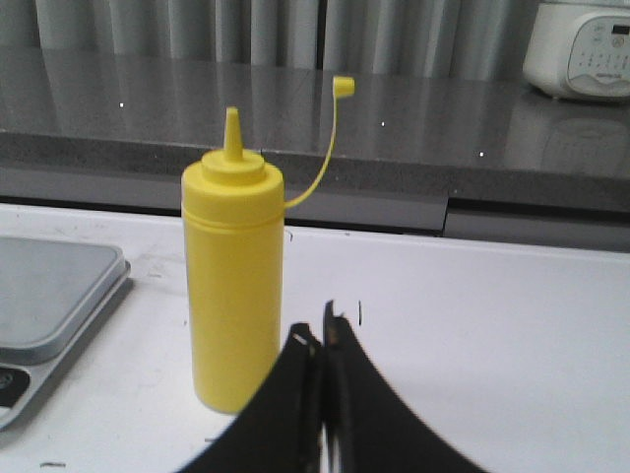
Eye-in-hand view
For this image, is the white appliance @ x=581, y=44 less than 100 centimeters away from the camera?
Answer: yes
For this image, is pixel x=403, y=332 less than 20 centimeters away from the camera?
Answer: no
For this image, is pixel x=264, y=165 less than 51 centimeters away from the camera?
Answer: yes
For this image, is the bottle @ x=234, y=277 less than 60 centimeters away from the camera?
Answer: yes
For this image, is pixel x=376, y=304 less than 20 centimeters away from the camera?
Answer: no
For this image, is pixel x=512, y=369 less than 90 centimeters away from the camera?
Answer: yes
